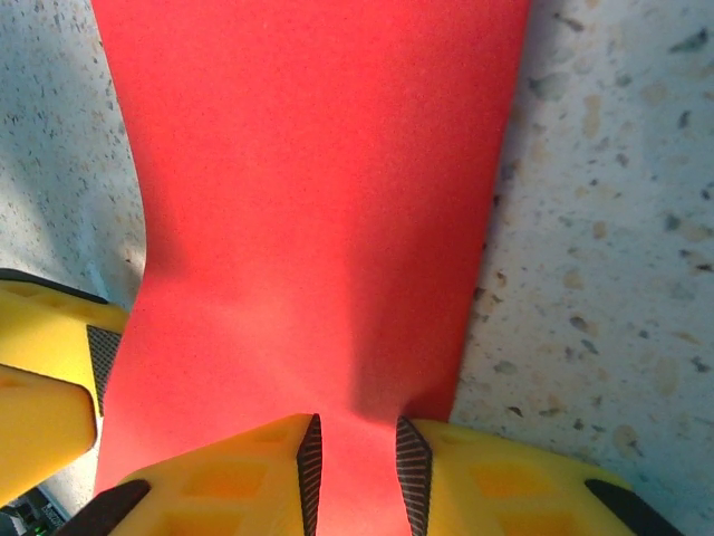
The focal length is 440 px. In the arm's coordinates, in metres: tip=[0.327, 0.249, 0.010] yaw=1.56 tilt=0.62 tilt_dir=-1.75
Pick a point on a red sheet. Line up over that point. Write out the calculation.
Red sheet: pixel (316, 139)
Going straight down, the gripper lands at: (372, 427)
Offset right in the image ≈ -0.010 m
Offset up in the image ≈ 0.061 m
Image right, in the arm's axes = (cos(yaw), sin(yaw)) = (cos(1.56), sin(1.56)) = (0.011, 1.000)
Image up, in the arm's axes = (-sin(yaw), cos(yaw)) = (-1.000, 0.011)
Move = offset right · image right + offset up · image up = -0.010 · (0.011, 1.000) + 0.061 · (-1.000, 0.011) = (-0.061, -0.009) m
New position = tip + move = (0.327, 0.249) + (-0.061, -0.009) = (0.266, 0.240) m
Length of the move = √((-0.061)² + (-0.009)²) = 0.062 m
Lined up to begin with (within 0.02 m)? 0.062 ≥ 0.02, so no
